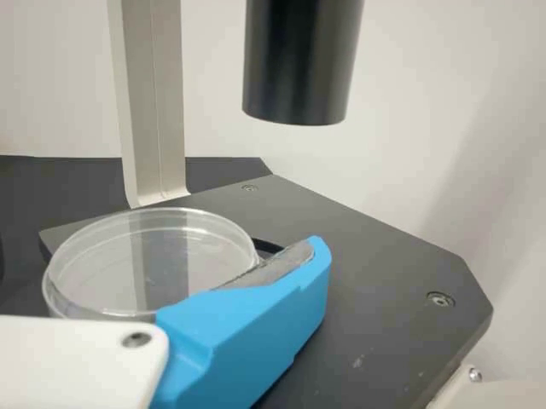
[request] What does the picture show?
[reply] A blue-tipped gripper is beside a clear round dish on a dark platform, with a black cylinder hanging above.
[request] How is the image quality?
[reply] Slightly soft, evenly lit
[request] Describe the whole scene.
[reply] A clear, round petri dish sits on a dark platform with angled corners, next to a blue gripper finger attached to a white part. A black cylinder hangs down from above, and a pale upright post stands behind the dish. The background is a plain, light wall.
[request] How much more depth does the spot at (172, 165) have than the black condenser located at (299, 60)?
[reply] 14.2 centimeters.
